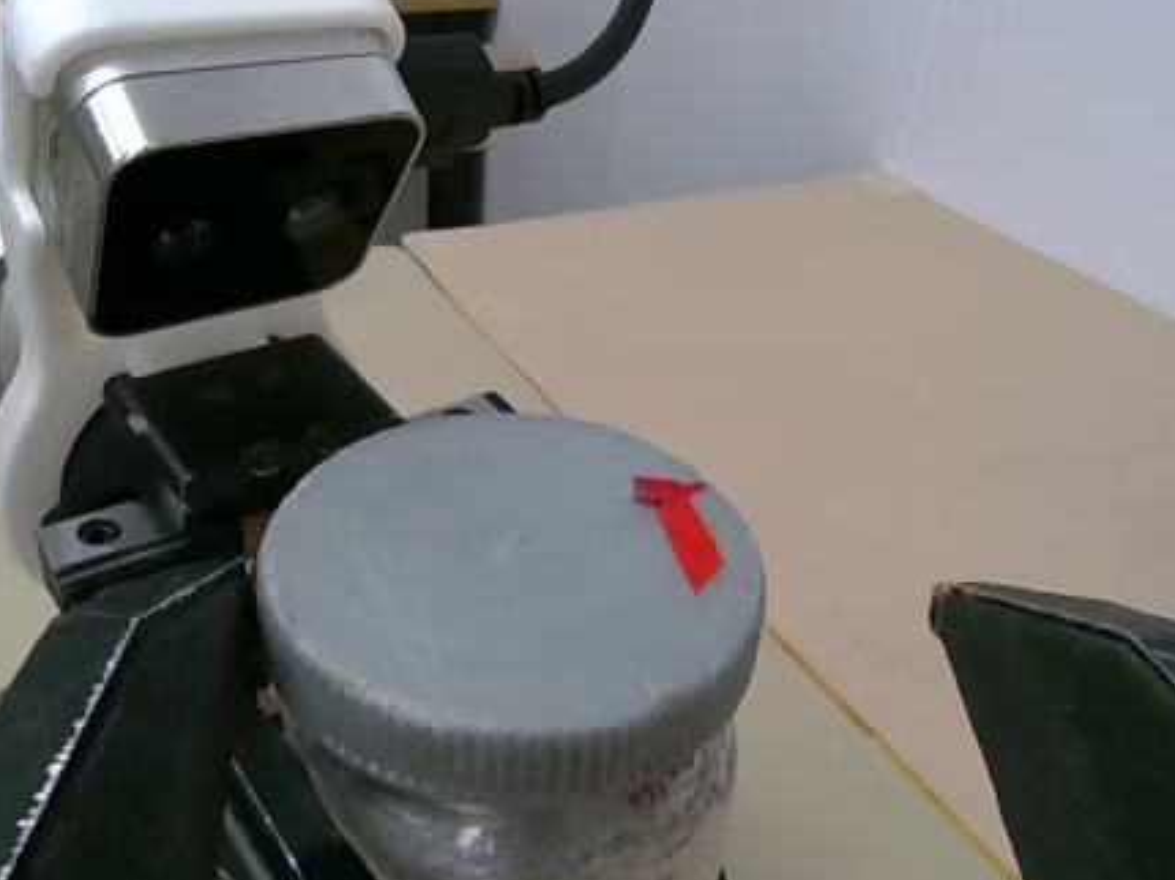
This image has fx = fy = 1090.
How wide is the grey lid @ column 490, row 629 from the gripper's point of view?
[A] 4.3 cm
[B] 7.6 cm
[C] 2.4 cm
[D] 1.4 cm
A
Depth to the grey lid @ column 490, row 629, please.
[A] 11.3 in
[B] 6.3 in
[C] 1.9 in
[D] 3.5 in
D
